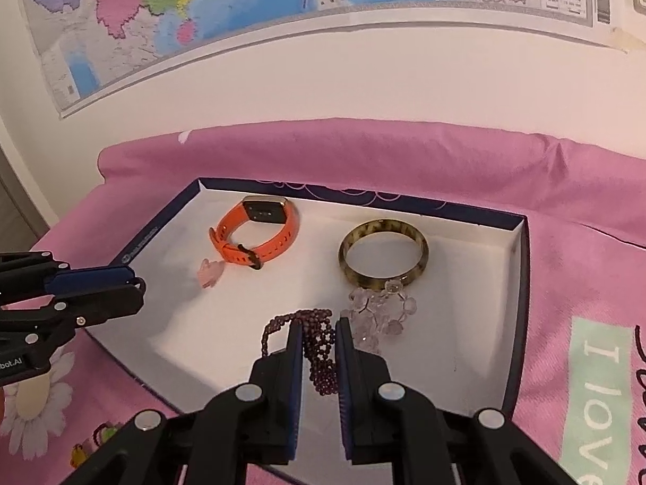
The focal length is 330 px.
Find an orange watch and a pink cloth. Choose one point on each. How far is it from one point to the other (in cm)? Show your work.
Orange watch: pixel (256, 207), depth ≈ 27.0 cm
Pink cloth: pixel (572, 191), depth ≈ 22.0 cm
Gap in the image plane ≈ 27.9 cm
Depth gap = 27.0 - 22.0 = 5.0 cm
Straight-line distance = √(gap in the image plane² + depth gap²) = √(27.9² + 5.0²) = 28.3 cm
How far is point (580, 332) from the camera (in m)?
0.143
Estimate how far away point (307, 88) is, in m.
0.305
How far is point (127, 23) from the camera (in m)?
0.311
